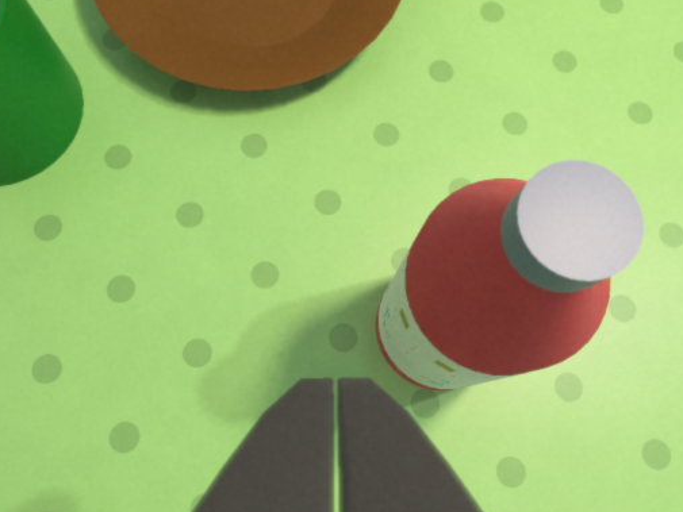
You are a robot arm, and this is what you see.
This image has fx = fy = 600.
Relative to the camera, the spot at pixel [244, 24] sits at a depth of 34 centimetres.
Relative to the camera, the plate at [248, 6] sits at a depth of 34 centimetres.
Relative to the camera, the spot at pixel [396, 97] sits at a depth of 33 centimetres.
Relative to the camera, the bottle at [503, 276] sits at a depth of 16 centimetres.
